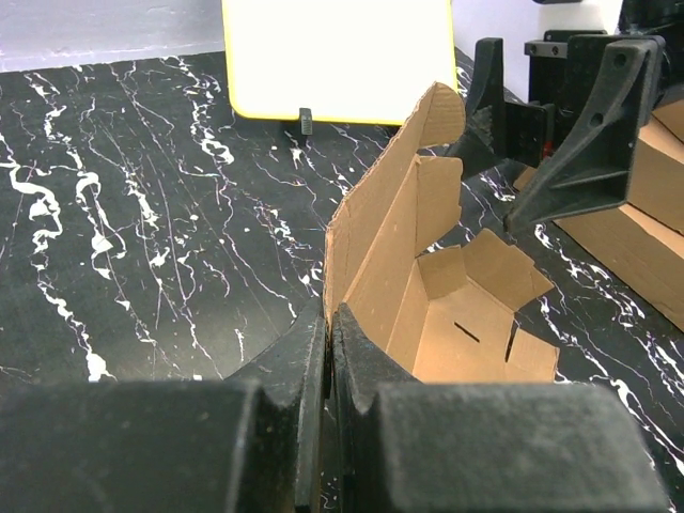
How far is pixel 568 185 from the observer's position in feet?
0.89

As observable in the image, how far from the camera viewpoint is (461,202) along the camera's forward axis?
19.63 inches

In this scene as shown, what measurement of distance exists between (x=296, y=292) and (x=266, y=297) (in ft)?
0.09

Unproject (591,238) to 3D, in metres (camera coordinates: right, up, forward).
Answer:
(0.309, 0.025, 0.499)

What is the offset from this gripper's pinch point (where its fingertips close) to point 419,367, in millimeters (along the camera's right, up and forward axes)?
(70, -67, 185)

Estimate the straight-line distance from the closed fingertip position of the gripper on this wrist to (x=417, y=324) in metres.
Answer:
0.20

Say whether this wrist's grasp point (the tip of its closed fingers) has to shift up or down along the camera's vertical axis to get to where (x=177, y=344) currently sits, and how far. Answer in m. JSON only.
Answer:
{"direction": "down", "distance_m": 0.044}

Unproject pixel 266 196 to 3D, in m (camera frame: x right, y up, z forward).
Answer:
(-0.068, 0.064, 0.422)

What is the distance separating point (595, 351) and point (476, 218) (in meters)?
0.18

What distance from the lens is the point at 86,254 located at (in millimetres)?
334

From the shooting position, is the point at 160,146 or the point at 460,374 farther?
the point at 160,146

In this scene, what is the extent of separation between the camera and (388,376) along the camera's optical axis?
8.2 cm

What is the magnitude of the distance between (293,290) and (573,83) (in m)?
0.26

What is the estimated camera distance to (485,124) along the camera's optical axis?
0.34 metres

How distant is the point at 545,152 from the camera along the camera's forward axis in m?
0.33

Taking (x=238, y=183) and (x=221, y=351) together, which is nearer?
(x=221, y=351)

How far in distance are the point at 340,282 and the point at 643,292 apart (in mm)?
490

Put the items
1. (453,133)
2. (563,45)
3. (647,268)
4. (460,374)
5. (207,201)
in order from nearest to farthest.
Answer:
(453,133), (563,45), (460,374), (207,201), (647,268)

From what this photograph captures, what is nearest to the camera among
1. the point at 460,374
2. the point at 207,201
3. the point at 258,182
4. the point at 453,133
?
the point at 453,133

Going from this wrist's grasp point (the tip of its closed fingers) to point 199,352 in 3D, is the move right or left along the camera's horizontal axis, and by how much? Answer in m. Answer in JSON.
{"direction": "left", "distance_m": 0.099}

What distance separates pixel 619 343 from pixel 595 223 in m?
0.14

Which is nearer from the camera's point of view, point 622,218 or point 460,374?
point 460,374

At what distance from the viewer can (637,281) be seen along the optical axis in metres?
0.48

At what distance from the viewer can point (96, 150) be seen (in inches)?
15.81

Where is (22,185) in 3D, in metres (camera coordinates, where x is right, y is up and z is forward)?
(-0.268, 0.064, 0.357)

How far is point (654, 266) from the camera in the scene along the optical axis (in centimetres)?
46.2

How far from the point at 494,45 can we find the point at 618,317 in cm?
32.3
